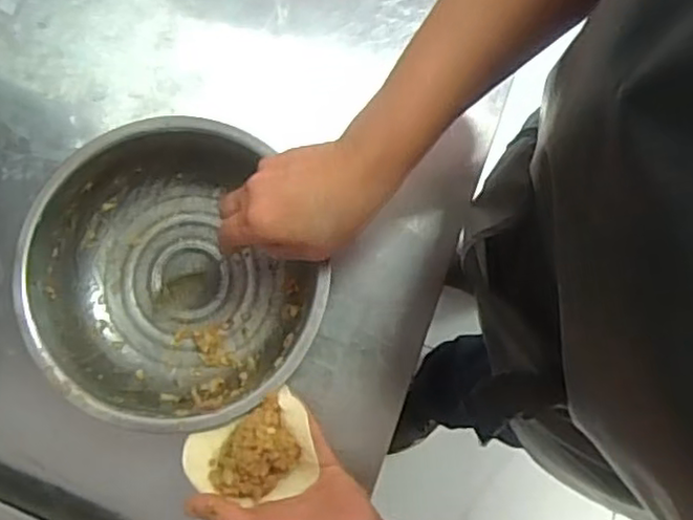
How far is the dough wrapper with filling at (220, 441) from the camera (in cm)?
48.5
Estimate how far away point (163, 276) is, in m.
0.519
